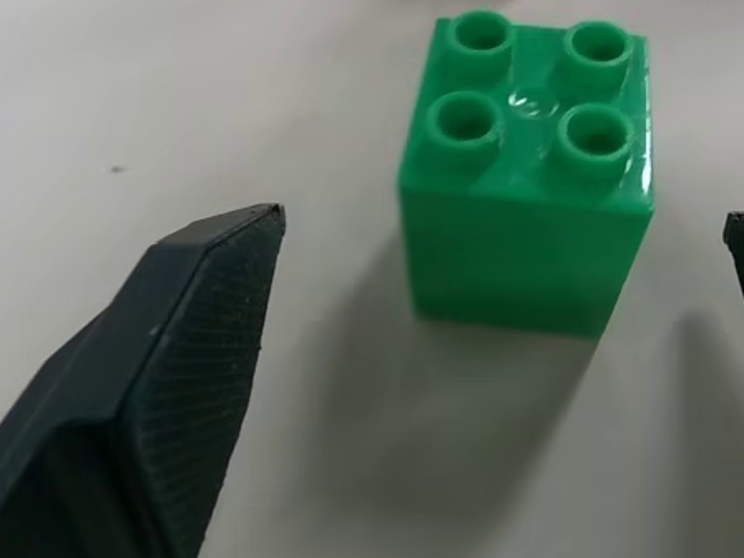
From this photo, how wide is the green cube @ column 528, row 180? 3.0 centimetres
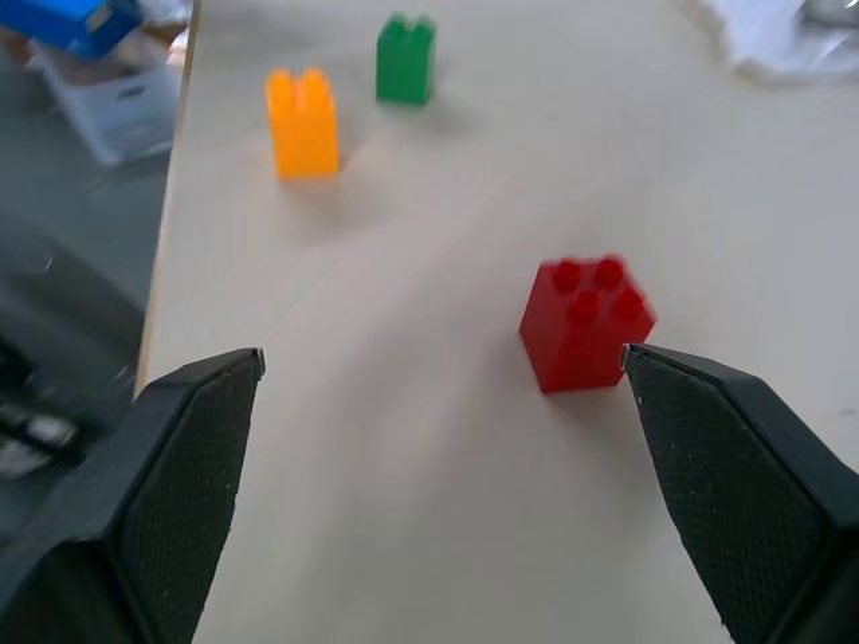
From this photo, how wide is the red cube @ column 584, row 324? 4.9 centimetres
